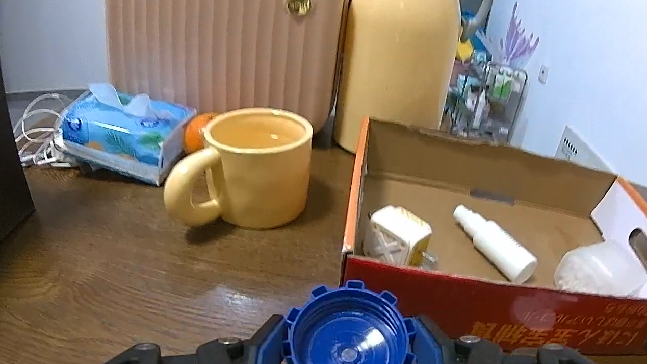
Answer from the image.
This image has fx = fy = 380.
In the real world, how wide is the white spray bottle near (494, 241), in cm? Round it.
3
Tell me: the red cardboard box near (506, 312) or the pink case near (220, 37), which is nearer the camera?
red cardboard box
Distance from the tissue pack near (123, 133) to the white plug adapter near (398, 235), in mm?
285
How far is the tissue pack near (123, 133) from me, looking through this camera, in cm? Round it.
33
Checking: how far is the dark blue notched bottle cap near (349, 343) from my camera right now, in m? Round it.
0.15
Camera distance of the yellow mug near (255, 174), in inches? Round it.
12
